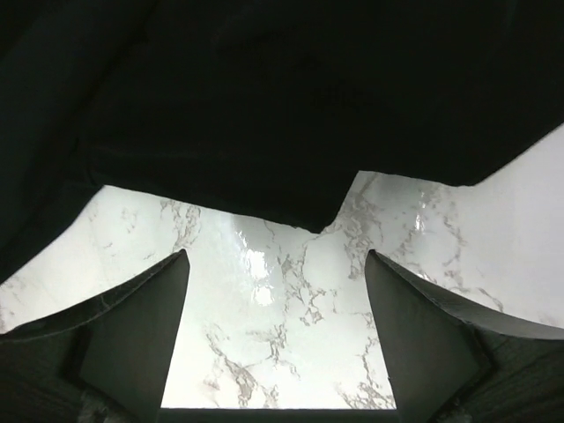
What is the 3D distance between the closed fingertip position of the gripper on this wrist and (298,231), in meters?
0.032

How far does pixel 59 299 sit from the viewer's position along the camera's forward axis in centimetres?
22.1

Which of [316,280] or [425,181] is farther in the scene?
[316,280]

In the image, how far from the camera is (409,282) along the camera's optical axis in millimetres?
105

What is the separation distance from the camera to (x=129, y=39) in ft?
0.511

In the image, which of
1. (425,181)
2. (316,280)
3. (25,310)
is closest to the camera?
(425,181)

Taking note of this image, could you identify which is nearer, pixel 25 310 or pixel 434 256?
pixel 434 256

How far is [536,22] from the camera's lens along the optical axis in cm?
13.2

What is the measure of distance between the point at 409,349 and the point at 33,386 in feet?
0.294

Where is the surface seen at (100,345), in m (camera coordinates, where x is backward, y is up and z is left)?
(-0.075, -0.029, 0.040)

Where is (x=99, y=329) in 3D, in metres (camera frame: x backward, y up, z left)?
(-0.076, -0.026, 0.040)

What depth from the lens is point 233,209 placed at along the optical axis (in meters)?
0.178

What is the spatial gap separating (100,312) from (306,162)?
109 millimetres

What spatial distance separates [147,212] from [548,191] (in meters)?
0.197

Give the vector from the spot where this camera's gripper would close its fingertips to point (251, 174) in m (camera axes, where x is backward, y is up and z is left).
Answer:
(-0.021, 0.040, 0.012)

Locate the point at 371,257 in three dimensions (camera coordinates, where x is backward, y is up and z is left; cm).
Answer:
(-14.0, -1.8, -3.7)

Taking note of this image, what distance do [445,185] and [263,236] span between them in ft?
0.300

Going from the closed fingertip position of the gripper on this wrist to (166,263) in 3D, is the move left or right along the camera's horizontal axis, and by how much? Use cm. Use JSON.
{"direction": "left", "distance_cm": 4.1}

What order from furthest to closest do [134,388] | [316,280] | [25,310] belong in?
[25,310] → [316,280] → [134,388]

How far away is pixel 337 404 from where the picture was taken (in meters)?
0.198

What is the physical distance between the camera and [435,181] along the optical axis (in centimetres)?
15.8

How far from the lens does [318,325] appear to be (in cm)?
18.8

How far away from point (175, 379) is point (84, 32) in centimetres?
19.8

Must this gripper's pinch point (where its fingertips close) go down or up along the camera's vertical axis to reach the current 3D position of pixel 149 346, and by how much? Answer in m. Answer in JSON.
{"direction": "down", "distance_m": 0.020}

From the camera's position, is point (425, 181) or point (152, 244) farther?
point (152, 244)

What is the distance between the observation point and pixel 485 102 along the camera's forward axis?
0.465ft

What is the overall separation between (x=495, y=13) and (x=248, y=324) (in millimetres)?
186
